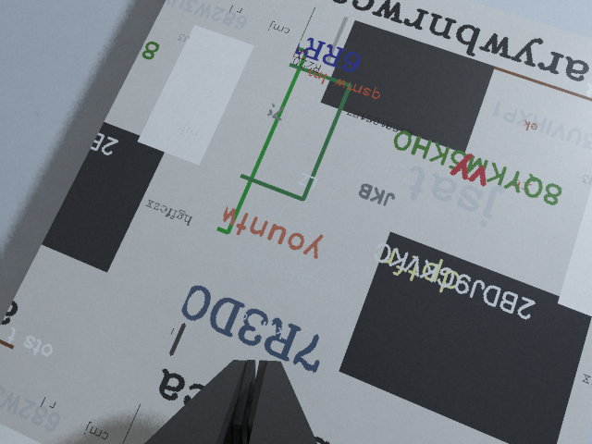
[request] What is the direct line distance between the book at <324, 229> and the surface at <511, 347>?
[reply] Estimated: 0.062 m.
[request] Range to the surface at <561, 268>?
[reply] Estimated at 0.119 m.
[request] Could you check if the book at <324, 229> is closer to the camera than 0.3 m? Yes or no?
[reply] yes
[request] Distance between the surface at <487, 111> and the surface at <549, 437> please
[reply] That's roughly 0.095 m.
